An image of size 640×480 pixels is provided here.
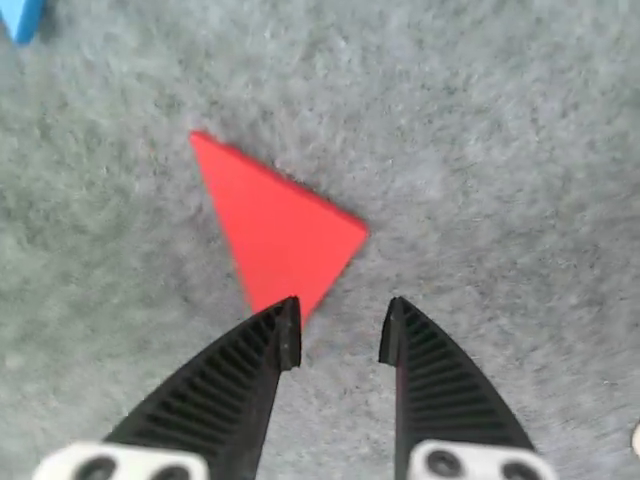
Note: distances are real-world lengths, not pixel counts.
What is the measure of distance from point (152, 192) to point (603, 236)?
0.17 metres

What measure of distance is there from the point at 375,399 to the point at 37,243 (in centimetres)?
15.4

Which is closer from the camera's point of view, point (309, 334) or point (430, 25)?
point (430, 25)

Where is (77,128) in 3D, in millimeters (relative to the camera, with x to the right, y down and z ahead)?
(-85, -38, 152)

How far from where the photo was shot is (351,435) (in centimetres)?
21.6

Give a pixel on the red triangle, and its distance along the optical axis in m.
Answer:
(275,230), 0.163 m

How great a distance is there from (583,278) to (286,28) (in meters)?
0.15

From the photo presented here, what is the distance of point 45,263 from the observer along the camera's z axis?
0.569 feet

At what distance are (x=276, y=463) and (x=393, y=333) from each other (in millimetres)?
142

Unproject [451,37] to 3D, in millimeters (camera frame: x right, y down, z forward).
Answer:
(38, -64, 142)

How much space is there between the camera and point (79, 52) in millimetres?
141

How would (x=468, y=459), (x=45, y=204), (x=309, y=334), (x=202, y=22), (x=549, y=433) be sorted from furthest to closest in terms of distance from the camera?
(x=549, y=433) > (x=309, y=334) > (x=45, y=204) > (x=202, y=22) > (x=468, y=459)

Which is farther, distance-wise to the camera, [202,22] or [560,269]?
[560,269]

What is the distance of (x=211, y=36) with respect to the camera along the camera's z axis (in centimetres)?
13.9

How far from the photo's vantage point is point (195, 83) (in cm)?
14.5

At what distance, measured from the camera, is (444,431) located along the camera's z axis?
83 millimetres

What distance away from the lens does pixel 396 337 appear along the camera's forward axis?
11.7 cm

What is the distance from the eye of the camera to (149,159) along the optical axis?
15.7 centimetres
